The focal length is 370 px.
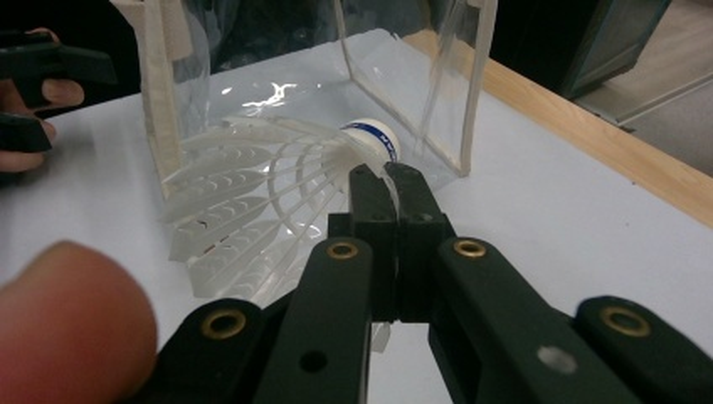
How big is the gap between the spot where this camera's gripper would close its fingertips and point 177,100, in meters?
0.137

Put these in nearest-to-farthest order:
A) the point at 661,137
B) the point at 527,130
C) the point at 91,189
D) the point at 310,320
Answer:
1. the point at 310,320
2. the point at 91,189
3. the point at 527,130
4. the point at 661,137

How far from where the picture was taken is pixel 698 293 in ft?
0.833

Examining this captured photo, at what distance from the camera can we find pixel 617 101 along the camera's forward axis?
1.612m

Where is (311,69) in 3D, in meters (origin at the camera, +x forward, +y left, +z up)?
(0.482, 0.058, 0.174)

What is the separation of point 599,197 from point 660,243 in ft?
0.181

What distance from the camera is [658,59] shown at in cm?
187.0

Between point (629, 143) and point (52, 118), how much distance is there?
641 millimetres

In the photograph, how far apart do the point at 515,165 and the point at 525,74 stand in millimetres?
1233

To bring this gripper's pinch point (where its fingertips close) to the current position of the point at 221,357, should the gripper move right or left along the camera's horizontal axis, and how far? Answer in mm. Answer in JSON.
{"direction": "left", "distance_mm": 28}

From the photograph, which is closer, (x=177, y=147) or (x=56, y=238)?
(x=177, y=147)

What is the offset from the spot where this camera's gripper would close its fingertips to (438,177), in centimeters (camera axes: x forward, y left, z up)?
(22.4, -6.7, 2.9)

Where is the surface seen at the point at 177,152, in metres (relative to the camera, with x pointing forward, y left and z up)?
(0.191, 0.094, 0.026)

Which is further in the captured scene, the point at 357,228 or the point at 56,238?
the point at 56,238

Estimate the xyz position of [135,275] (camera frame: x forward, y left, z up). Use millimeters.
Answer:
(271, 165, -55)

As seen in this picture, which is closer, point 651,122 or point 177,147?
point 177,147

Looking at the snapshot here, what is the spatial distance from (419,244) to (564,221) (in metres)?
0.268

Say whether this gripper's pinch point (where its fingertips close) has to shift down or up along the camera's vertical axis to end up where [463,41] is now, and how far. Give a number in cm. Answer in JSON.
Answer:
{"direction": "up", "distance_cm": 12.3}

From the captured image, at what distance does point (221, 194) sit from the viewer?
17.3 cm

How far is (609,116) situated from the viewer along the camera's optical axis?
1532mm

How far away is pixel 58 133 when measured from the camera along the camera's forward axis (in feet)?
1.274

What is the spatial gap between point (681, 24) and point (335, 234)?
301.3 cm

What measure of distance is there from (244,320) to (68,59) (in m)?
0.346

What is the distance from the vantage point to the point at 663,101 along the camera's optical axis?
161.1 cm

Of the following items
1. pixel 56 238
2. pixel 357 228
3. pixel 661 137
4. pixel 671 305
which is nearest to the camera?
pixel 357 228

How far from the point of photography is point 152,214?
0.311 m

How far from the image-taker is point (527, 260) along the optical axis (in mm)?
276
